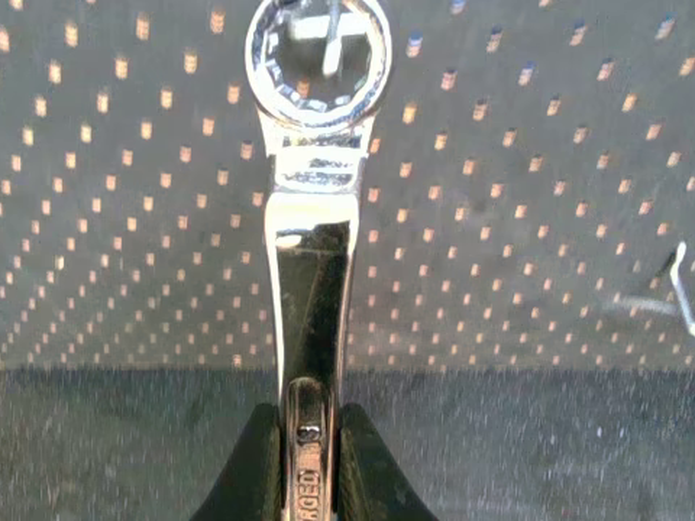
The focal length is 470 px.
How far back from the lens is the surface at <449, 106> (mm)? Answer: 176 mm
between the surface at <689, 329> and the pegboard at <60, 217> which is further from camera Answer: The surface at <689, 329>
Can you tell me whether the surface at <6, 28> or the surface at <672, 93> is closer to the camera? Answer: The surface at <6, 28>
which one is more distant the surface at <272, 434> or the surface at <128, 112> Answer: The surface at <128, 112>
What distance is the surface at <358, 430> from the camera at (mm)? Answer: 79 mm
